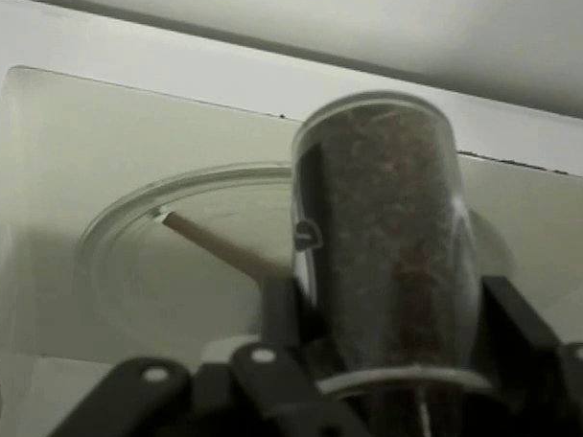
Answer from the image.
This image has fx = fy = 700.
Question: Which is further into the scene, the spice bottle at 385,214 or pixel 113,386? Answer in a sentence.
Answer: Of the spice bottle at 385,214 and pixel 113,386, the one with the larger depth is the spice bottle at 385,214.

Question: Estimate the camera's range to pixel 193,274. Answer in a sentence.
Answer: The distance between the lens and pixel 193,274 is 18.1 inches.

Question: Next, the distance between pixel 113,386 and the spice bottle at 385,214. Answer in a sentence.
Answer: The 3D distance between pixel 113,386 and the spice bottle at 385,214 comes to 2.9 inches.

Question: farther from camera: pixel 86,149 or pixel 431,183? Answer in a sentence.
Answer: Comparing how far pixel 86,149 and pixel 431,183 are from the camera, the farther is pixel 86,149.

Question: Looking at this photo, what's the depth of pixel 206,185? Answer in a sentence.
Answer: The estimated depth of pixel 206,185 from the camera is 15.0 inches.

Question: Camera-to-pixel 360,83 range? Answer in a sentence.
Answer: The estimated depth of pixel 360,83 from the camera is 14.0 inches.

